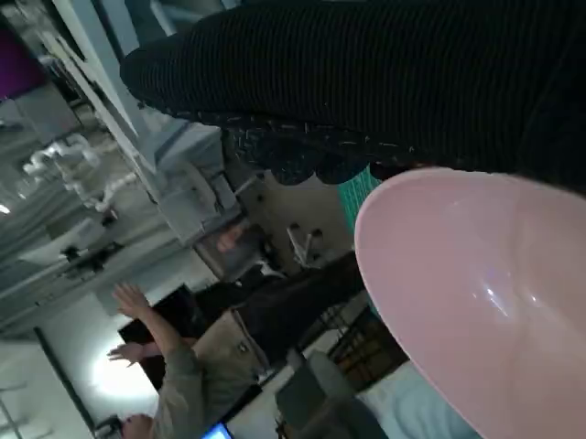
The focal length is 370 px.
Q1. whats closer to the camera the surface at [193, 391] or the surface at [456, 245]
A1. The surface at [456, 245].

Q2. What's the depth of the surface at [242, 355] in this frame?
A2. About 51.2 inches.

Q3. Locate a person with one point. Write "absent" for anything that's not in the picture.
A3. [192, 375]

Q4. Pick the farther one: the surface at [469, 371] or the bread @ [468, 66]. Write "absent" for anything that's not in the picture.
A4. absent

